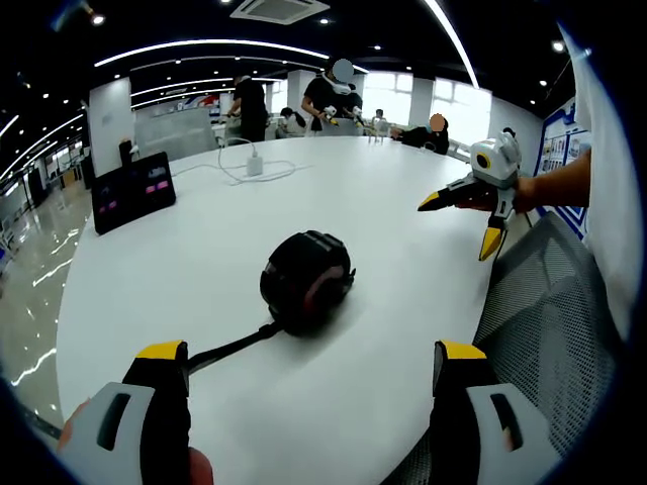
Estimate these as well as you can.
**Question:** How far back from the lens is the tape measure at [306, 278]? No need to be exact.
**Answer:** ~16 centimetres

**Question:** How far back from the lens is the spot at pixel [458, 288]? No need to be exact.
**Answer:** ~25 centimetres

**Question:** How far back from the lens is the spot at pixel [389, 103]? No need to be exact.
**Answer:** ~501 centimetres

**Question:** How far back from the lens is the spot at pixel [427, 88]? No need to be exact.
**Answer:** ~404 centimetres

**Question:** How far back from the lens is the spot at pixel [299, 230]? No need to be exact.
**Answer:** ~35 centimetres

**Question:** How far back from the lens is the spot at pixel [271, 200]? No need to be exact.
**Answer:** ~44 centimetres

